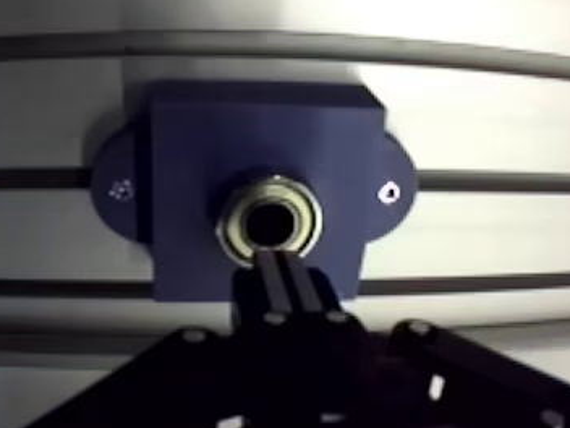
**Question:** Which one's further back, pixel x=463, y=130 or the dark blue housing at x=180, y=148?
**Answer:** pixel x=463, y=130

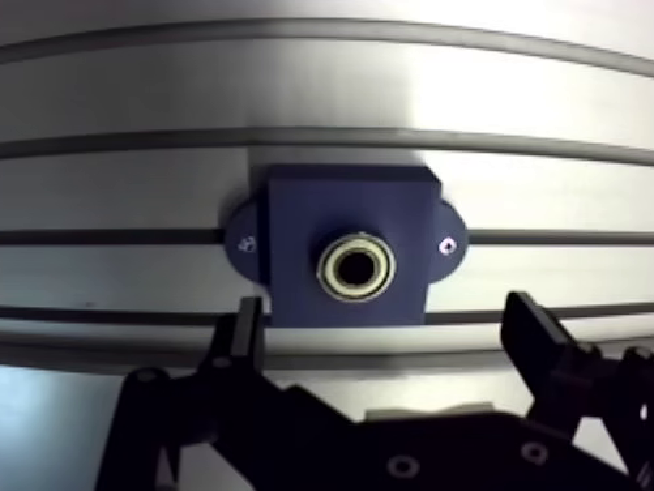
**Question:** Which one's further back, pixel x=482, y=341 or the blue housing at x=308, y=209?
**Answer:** pixel x=482, y=341

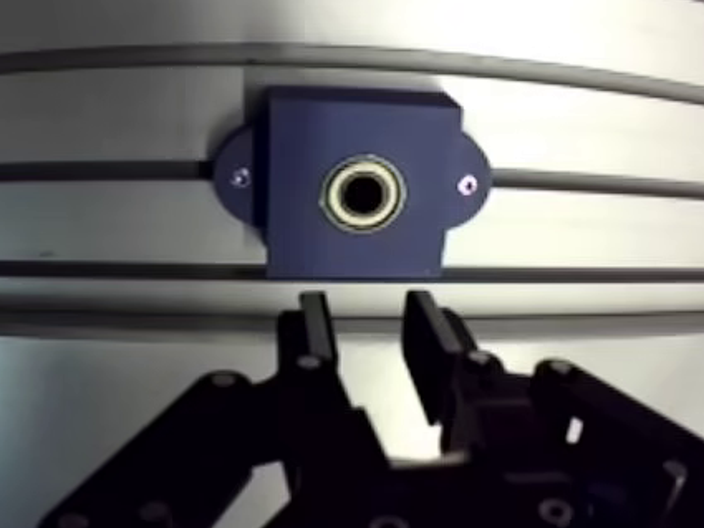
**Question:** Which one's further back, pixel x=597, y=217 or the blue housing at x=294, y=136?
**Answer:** pixel x=597, y=217

